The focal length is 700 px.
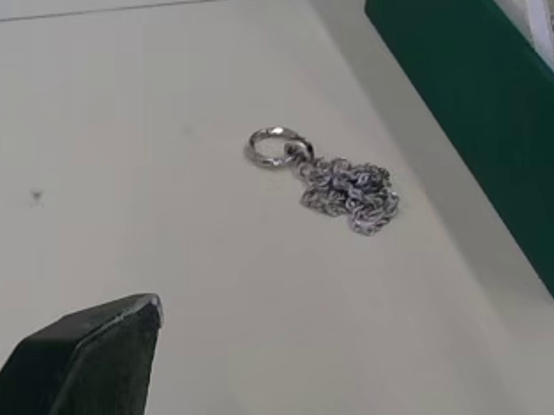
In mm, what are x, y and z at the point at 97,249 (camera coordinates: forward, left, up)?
(214, 53, -13)

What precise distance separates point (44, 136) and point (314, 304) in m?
0.109

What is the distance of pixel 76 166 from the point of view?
235 mm

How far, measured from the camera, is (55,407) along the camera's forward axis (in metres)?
0.067

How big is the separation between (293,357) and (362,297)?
0.031m

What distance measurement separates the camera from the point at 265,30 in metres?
0.295

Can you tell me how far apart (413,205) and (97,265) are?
106 millimetres

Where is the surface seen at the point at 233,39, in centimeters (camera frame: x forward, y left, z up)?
(28.9, 1.7, 6.8)

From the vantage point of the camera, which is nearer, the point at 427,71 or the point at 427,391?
the point at 427,391

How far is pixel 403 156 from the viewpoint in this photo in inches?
10.02

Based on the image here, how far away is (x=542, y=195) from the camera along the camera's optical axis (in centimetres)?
21.5

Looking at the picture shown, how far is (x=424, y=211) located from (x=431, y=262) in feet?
0.072

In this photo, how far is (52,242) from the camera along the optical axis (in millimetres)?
213

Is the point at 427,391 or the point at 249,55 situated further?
the point at 249,55

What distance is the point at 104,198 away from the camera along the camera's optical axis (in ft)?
0.746

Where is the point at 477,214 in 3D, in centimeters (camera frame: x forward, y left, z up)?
(23.9, -7.0, -0.2)

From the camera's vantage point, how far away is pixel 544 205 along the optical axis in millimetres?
214

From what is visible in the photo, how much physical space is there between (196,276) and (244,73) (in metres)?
0.098

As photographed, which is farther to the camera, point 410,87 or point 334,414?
point 410,87

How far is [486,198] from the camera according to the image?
9.62 inches

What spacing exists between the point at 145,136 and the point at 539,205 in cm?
13.5
